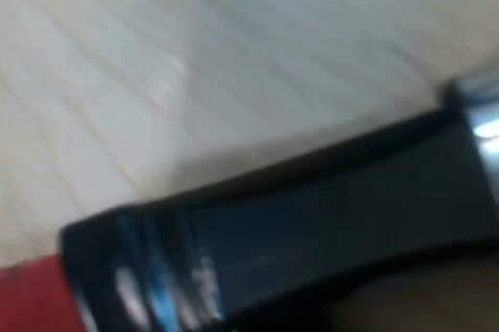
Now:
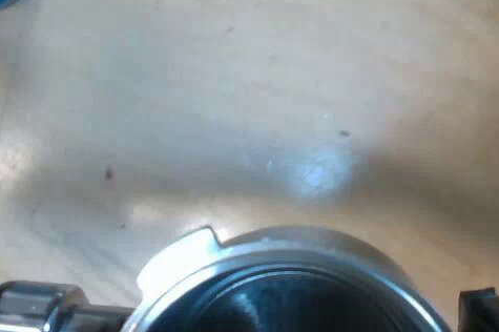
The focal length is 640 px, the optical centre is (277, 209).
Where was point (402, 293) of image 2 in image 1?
out of view
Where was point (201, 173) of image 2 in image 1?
out of view
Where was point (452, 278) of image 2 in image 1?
out of view
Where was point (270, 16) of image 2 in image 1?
out of view
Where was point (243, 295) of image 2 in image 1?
out of view
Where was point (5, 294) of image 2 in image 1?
moved
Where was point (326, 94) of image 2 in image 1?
out of view
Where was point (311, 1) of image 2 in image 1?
out of view
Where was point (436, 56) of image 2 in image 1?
out of view
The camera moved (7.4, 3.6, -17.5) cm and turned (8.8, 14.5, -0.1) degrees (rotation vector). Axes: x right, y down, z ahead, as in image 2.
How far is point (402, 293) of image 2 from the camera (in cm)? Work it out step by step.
Same point in image 1: out of view, so can't triangulate
Depth ~ 9.8 cm
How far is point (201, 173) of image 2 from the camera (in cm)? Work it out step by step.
Same point in image 1: out of view, so can't triangulate
Depth ~ 26.5 cm
